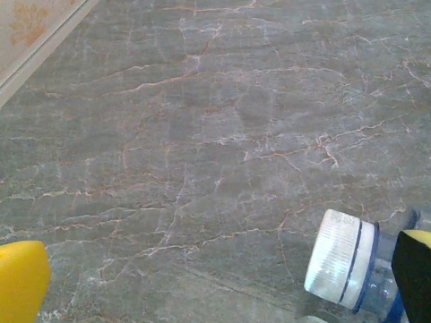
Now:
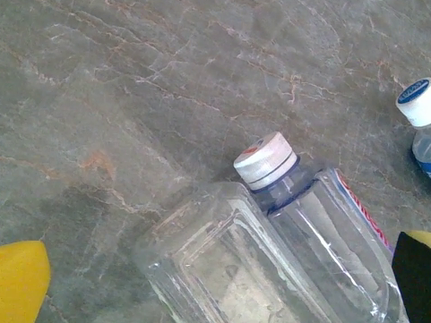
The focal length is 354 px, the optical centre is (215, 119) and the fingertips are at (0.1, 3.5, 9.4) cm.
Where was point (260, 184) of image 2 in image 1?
[352, 295]
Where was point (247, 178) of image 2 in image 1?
[331, 296]
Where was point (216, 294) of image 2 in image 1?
out of view
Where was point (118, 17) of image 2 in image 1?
[104, 201]
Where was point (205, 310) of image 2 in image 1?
out of view
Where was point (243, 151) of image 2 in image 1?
[309, 262]
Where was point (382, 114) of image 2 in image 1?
out of view
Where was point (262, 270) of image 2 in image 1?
out of view
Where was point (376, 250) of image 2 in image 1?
out of view
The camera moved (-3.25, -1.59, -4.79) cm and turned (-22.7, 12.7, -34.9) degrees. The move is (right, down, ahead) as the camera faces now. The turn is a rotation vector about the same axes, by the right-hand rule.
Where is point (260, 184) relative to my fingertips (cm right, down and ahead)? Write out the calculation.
In image 1: (352, 295)
Lens distortion: small
With the camera's turn undone = (352, 295) rotated by (22.7, -12.7, 34.9) degrees = (193, 163)
Parallax in x = 193 - 260 = -67 px
Pixels from centre = 193 - 215 = -22 px
Depth = (focal length * move right - pixels from centre * move ahead) / parallax = (354 * (-3.25) - (-22) * (-4.79)) / (-67) = (-1150.5 - 105.38) / (-67) = -1255.88 / (-67) = 18.7 cm
Right of the camera = (x - centre x) * depth / focal length = (260 - 215) * 18.7 / 354 = 2.4 cm
Down from the camera = (y - centre y) * depth / focal length = (184 - 119) * 18.7 / 354 = 3.4 cm
Offset = (right, down, depth) - fingertips = (2.4, 3.4, 18.7) - (0.1, 3.5, 9.4) = (2.3, -0.1, 9.3) cm
Would the fingertips close on that exact spot? no
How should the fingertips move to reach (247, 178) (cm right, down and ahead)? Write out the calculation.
In image 1: (331, 296)
Lens distortion: small
With the camera's turn undone = (331, 296) rotated by (22.7, -12.7, 34.9) degrees = (178, 155)
Parallax in x = 178 - 247 = -69 px
Pixels from centre = 178 - 215 = -37 px
Depth = (focal length * move right - pixels from centre * move ahead) / parallax = (354 * (-3.25) - (-37) * (-4.79)) / (-69) = (-1150.5 - 177.23) / (-69) = -1327.73 / (-69) = 19.2 cm
Right of the camera = (x - centre x) * depth / focal length = (247 - 215) * 19.2 / 354 = 1.7 cm
Down from the camera = (y - centre y) * depth / focal length = (178 - 119) * 19.2 / 354 = 3.2 cm
Offset = (right, down, depth) - fingertips = (1.7, 3.2, 19.2) - (0.1, 3.5, 9.4) = (1.6, -0.3, 9.8) cm
Would the fingertips close on that exact spot? no
